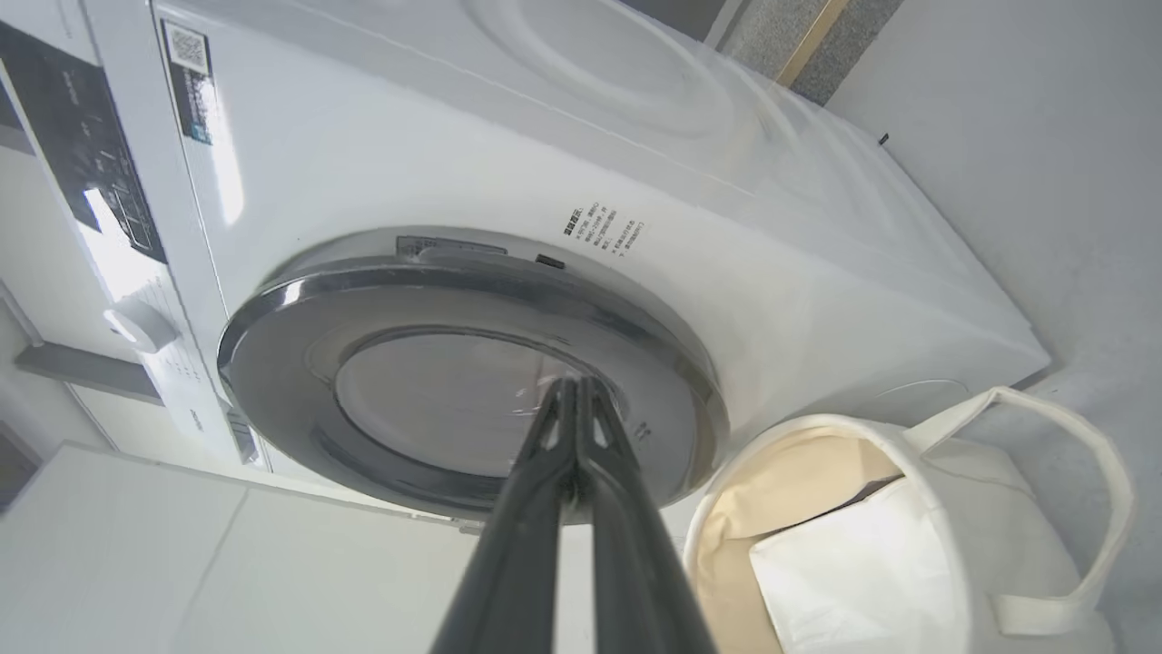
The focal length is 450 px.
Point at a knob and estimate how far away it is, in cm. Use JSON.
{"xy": [141, 328], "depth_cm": 40.6}
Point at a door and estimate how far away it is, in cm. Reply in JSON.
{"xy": [409, 299], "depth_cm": 30.7}
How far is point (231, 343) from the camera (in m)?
0.358
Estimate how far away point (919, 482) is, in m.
0.295
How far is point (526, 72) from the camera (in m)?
0.298
